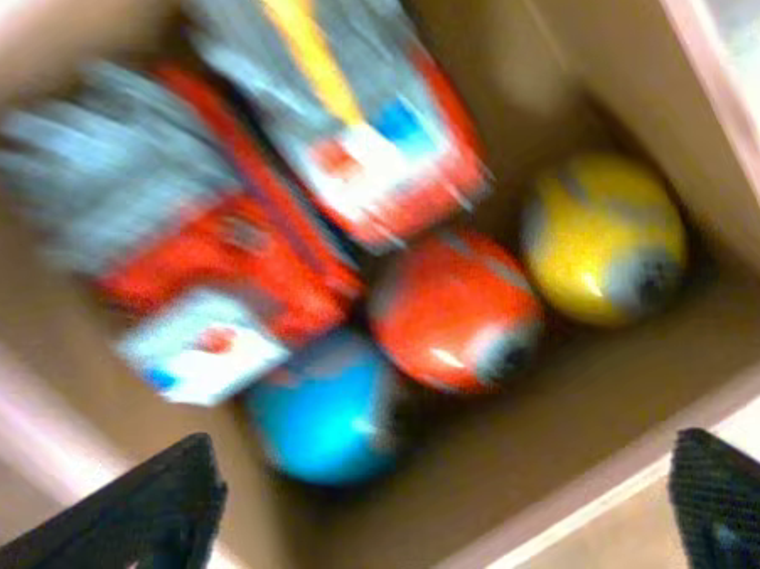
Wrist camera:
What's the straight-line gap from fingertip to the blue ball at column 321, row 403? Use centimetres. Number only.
10.1
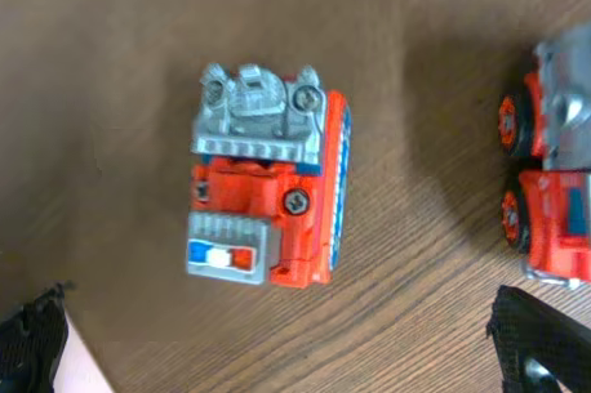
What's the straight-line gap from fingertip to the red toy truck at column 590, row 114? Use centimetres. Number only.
12.5
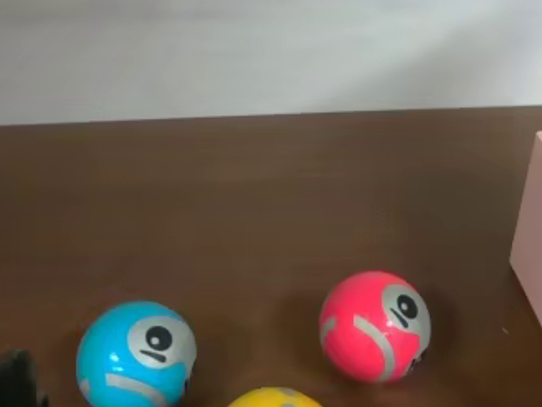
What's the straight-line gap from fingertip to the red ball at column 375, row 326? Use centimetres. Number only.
18.0
